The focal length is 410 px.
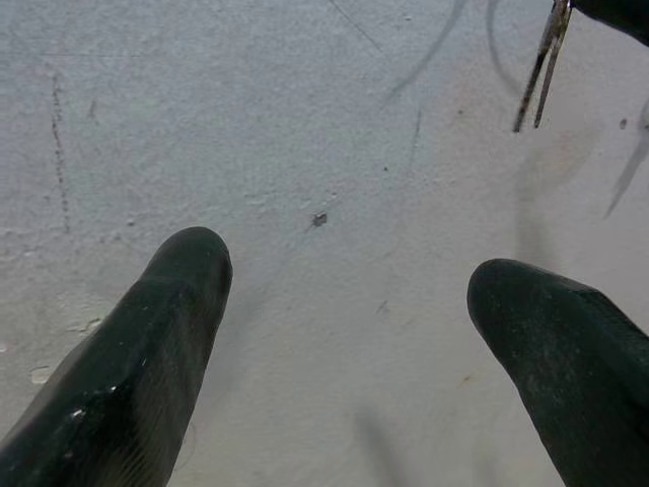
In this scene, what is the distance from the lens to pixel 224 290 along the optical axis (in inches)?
3.84

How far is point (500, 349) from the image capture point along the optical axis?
0.091 meters

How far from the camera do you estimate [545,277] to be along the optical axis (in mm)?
83

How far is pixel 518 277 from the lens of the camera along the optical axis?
8.8 cm

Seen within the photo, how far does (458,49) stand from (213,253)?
15.8 cm

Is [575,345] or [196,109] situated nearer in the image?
[575,345]

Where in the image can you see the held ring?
(544,61)

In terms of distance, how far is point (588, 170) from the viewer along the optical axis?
0.272 metres

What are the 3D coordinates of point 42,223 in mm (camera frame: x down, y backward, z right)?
(-6, -146, -101)

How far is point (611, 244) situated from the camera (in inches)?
13.02

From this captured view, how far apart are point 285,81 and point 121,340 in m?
0.129

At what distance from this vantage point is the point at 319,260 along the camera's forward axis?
0.210 meters

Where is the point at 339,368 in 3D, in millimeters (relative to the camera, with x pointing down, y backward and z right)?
(79, -256, 8)

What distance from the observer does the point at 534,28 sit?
202 mm

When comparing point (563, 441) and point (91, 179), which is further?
point (91, 179)

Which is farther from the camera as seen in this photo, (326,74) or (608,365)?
(326,74)

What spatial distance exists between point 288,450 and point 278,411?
0.137 ft

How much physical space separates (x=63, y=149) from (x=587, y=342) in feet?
0.517
